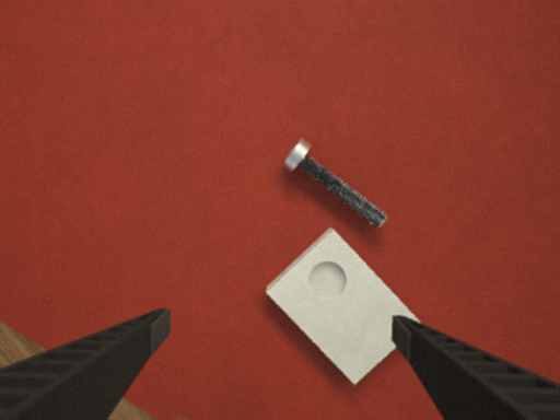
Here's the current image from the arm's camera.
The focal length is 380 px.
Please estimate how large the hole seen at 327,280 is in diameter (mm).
26
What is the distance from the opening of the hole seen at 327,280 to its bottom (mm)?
5
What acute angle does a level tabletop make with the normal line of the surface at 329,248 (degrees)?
90
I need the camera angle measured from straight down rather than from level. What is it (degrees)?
3
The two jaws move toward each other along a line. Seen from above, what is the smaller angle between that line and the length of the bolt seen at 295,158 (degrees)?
36
